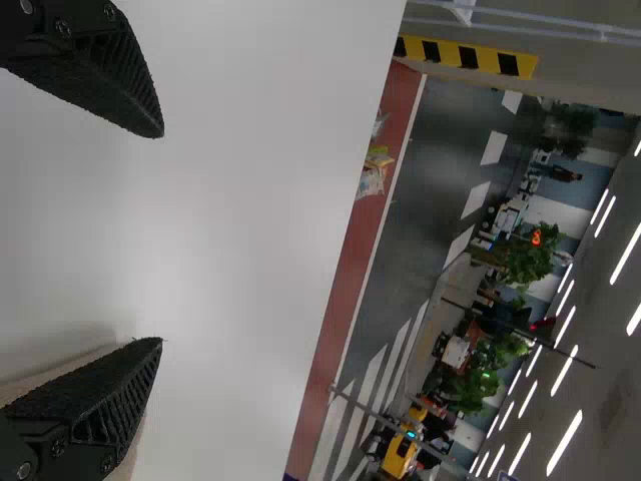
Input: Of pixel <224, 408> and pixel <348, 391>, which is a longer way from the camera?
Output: Pixel <348, 391>
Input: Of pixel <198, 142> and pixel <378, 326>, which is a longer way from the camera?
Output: Pixel <378, 326>
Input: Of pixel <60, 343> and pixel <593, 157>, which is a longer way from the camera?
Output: Pixel <593, 157>
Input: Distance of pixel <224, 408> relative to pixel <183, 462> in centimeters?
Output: Approx. 7.6cm
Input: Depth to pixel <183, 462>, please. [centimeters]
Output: Approx. 48.0cm
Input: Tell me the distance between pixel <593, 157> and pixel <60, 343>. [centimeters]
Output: Approx. 1523.4cm
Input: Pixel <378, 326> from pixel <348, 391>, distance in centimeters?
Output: Approx. 83.0cm
